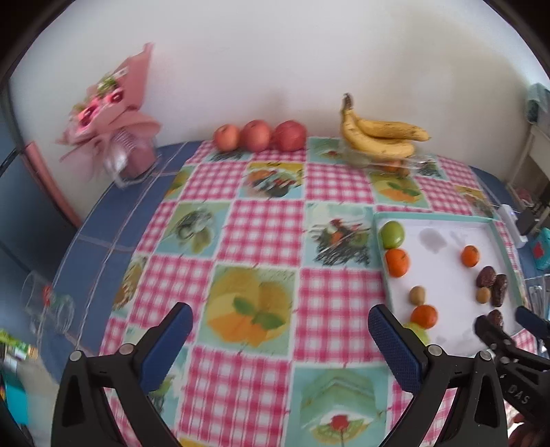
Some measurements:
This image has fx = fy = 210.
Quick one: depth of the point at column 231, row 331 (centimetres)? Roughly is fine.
About 24 centimetres.
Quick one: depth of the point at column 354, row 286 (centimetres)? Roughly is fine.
About 26 centimetres.
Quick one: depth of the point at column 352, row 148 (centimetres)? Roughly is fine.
About 36 centimetres.
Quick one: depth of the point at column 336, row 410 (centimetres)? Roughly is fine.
About 17 centimetres.
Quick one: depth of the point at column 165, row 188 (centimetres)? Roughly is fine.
About 42 centimetres.
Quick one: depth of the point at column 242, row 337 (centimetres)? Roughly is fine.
About 23 centimetres.
